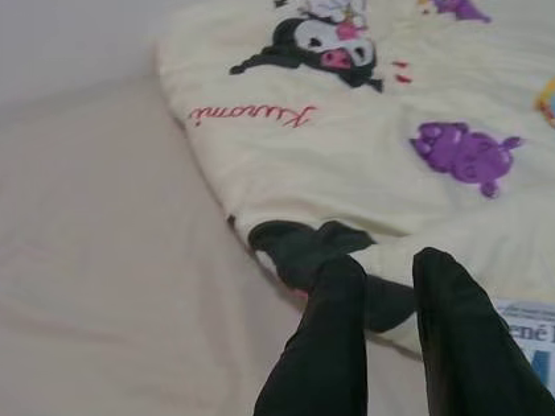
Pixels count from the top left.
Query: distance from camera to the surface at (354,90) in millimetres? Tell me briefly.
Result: 661 millimeters from the camera.
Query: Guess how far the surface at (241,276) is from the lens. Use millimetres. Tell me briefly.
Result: 523 millimeters or so.
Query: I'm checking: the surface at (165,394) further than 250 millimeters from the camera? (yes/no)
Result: Yes
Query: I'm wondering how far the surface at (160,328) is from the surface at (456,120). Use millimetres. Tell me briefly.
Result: I get 380 millimeters.
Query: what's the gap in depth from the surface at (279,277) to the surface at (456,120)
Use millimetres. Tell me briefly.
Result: 125 millimeters.
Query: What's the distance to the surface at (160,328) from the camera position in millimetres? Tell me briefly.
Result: 494 millimeters or so.
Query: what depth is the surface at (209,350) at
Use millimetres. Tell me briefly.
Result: The surface at (209,350) sits about 470 millimeters away.
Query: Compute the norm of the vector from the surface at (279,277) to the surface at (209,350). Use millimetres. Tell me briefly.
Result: Estimated: 87 millimeters.
